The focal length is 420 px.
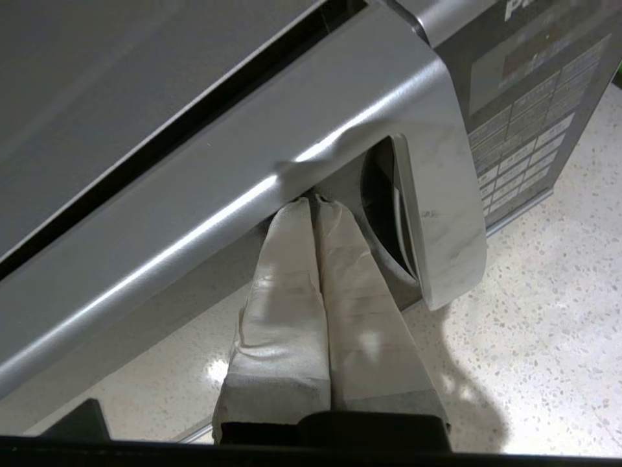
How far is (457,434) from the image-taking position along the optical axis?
13.20 inches

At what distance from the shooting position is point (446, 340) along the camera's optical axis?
358 millimetres

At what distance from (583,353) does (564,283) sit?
5.4cm

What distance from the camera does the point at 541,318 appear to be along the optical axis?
34.6 cm

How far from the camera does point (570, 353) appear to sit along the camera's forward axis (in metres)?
0.333

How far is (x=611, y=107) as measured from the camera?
1.270ft

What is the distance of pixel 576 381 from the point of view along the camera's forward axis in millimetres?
326

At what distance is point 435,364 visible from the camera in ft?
1.163

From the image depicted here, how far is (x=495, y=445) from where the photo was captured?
0.327 meters

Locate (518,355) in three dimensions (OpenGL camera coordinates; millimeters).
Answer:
(162, -95, -341)

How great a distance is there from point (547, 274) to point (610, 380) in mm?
85

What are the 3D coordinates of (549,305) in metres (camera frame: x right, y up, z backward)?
(0.188, -0.057, -0.347)

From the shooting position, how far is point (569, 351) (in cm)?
33.4

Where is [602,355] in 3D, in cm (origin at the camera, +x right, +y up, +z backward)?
(21.5, -9.0, -32.7)

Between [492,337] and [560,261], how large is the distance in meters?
0.083
